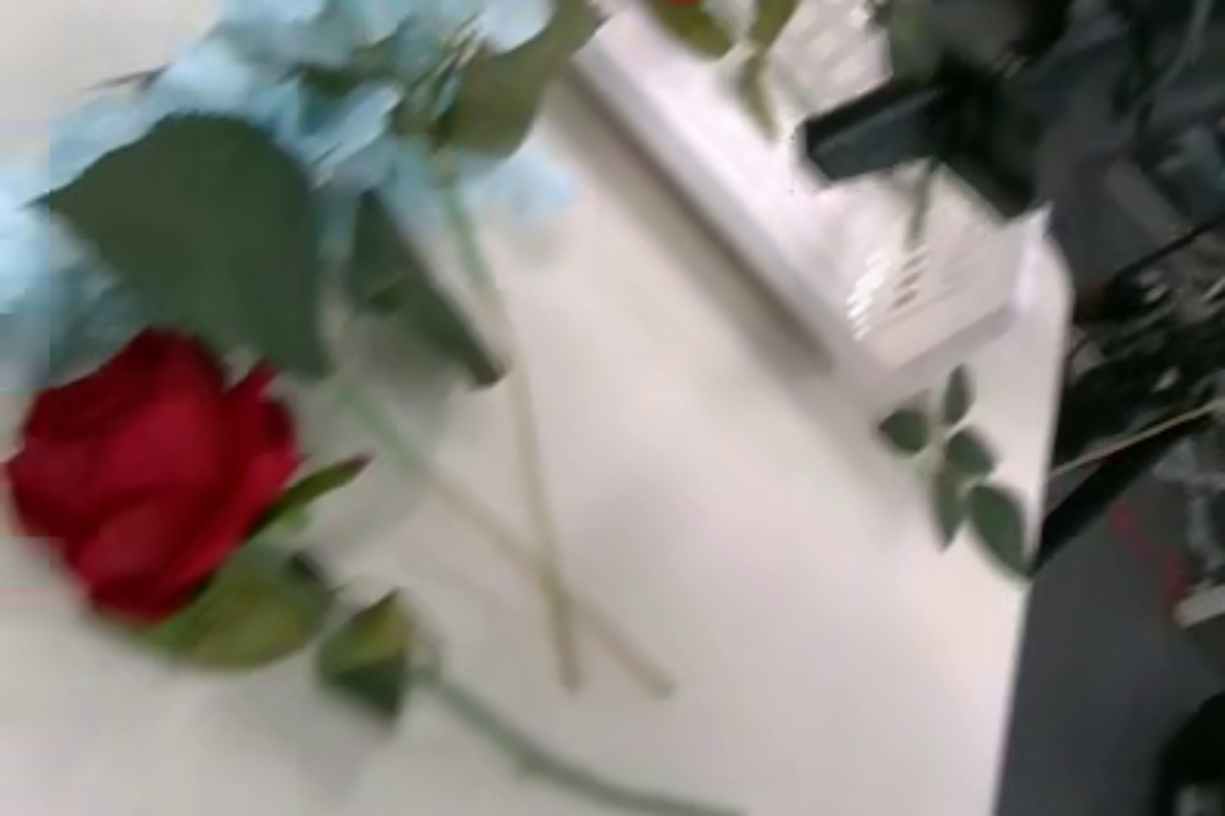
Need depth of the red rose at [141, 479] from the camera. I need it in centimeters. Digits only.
32.4

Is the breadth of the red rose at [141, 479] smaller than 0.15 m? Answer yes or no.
Yes.

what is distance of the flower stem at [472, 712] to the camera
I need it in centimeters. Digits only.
43.1

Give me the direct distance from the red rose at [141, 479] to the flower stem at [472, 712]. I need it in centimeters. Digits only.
16.0

